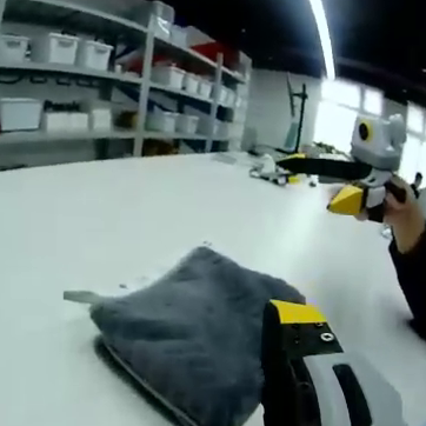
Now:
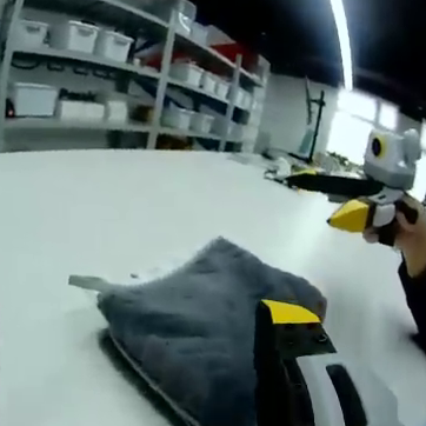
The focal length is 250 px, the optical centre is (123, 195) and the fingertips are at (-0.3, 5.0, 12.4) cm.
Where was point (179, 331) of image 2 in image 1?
[162, 335]
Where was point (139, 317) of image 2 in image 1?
[126, 324]
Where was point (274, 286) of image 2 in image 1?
[252, 289]
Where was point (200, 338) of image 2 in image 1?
[181, 340]
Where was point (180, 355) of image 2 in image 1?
[165, 357]
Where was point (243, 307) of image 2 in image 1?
[220, 310]
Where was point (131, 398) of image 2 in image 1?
[125, 397]
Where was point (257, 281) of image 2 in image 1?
[235, 285]
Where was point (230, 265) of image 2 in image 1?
[210, 271]
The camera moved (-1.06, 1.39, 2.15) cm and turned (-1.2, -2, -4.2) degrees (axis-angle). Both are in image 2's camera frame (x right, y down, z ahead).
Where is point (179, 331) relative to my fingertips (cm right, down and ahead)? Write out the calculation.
Match in image 1: (162, 335)
Lens distortion: too large to triangulate
Estimated depth ≈ 15.9 cm
Right of the camera ≈ 4.1 cm
Down from the camera ≈ 9.8 cm
From the fingertips = (right, down, depth) - fingertips = (4.1, 9.8, 15.9) - (-0.3, 5.0, 12.4) = (4.4, 4.8, 3.5) cm
Between the fingers? no
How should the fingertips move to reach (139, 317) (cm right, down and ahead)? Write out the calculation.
Match in image 1: (126, 324)
Lens distortion: too large to triangulate
Estimated depth ≈ 17.2 cm
Right of the camera ≈ 1.2 cm
Down from the camera ≈ 9.1 cm
From the fingertips = (right, down, depth) - fingertips = (1.2, 9.1, 17.2) - (-0.3, 5.0, 12.4) = (1.5, 4.1, 4.8) cm
Between the fingers? no
